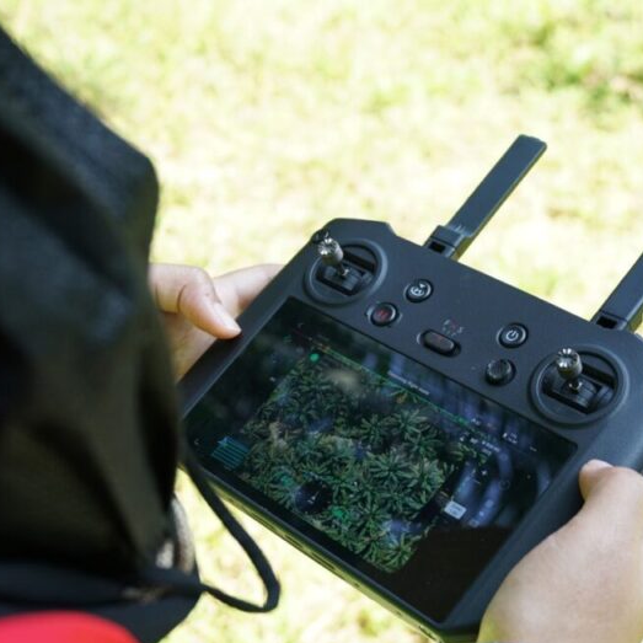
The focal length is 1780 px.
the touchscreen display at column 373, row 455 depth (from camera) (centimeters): 66.2
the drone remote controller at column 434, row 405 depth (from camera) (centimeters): 66.6
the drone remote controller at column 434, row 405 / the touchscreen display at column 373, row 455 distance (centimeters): 3.0
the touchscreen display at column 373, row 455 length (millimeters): 123
